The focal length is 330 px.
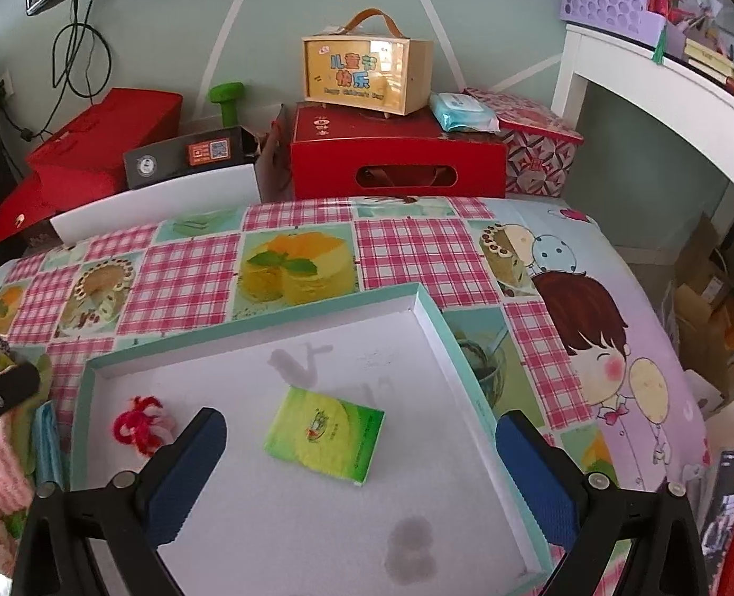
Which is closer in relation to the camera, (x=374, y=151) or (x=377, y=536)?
(x=377, y=536)

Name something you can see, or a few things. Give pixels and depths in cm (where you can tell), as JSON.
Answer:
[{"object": "yellow carry case", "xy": [366, 75], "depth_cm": 43.6}, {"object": "red fuzzy string", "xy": [137, 424]}, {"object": "shallow white tray", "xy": [460, 363], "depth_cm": 21.2}, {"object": "green tissue pack", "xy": [325, 435], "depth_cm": 17.7}]

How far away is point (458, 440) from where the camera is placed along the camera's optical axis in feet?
0.65

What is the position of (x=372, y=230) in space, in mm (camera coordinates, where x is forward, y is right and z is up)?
(336, 6, 71)

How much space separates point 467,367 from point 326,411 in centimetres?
9.5

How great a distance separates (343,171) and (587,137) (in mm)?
705

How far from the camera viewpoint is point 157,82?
473 mm

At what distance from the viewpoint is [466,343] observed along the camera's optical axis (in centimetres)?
25.4

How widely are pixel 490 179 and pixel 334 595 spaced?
1.765ft

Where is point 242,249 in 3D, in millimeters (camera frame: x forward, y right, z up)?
(317, -129, 51)

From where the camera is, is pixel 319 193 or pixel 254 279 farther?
pixel 319 193

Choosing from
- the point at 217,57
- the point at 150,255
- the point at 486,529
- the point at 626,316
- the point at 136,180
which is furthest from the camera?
the point at 217,57

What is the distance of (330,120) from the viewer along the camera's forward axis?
1.551ft

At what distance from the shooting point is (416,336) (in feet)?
0.83

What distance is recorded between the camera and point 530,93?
57.7 centimetres

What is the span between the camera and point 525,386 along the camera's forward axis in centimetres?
22.7

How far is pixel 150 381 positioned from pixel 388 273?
232 mm

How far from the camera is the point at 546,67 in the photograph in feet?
1.71
